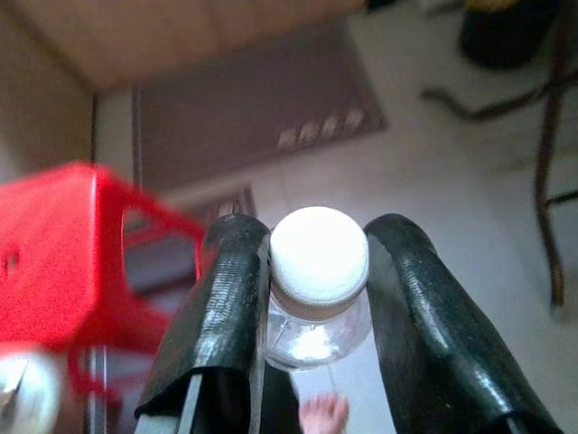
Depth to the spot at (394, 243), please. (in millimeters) 77 mm or so.
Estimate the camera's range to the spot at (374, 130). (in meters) Depth: 0.968 m.
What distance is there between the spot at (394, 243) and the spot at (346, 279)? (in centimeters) Just about 1.5 cm.
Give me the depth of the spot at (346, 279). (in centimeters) Estimated at 8.4 cm.
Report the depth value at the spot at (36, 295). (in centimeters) Somewhere near 43.0 cm.
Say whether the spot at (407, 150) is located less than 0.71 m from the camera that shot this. no
